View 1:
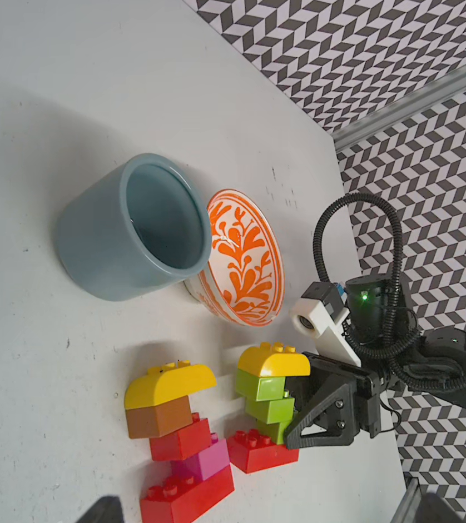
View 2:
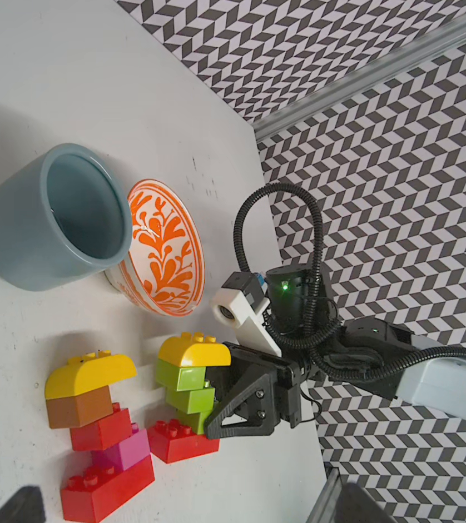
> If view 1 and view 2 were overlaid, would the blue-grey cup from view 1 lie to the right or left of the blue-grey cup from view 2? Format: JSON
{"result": "right"}
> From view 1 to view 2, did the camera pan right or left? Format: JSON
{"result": "right"}
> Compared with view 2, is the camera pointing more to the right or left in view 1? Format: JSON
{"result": "left"}
